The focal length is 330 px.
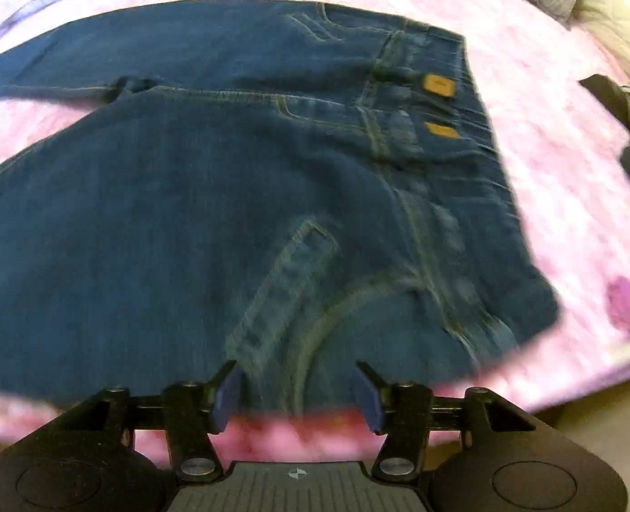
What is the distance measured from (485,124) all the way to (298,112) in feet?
0.543

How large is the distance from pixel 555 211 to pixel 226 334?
0.876 feet

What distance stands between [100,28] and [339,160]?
421mm

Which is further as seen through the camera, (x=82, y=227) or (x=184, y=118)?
(x=184, y=118)

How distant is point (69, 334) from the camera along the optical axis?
0.155m

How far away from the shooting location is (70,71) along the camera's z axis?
0.275 metres

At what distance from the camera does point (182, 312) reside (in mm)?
166

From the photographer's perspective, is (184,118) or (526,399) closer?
(526,399)

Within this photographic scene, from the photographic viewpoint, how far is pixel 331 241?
189mm

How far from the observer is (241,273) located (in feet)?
0.586

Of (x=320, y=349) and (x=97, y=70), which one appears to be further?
(x=97, y=70)

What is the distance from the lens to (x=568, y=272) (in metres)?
0.207

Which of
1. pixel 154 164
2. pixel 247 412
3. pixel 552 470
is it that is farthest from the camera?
pixel 154 164

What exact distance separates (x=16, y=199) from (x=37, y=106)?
0.550 ft

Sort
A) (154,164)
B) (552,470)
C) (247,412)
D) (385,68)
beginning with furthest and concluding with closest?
(385,68), (154,164), (247,412), (552,470)

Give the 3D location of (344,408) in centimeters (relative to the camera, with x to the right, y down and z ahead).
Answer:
(1.6, 7.8, 16.0)

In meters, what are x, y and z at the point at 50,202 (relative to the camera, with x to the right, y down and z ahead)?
(-0.187, -0.044, 0.184)

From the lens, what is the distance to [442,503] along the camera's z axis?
43 millimetres

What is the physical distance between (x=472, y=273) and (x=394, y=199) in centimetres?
6.6

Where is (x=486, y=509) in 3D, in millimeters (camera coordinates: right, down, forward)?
(30, 42, 39)

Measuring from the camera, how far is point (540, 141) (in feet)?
0.860

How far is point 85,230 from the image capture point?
6.97 inches

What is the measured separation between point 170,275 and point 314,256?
0.264 feet
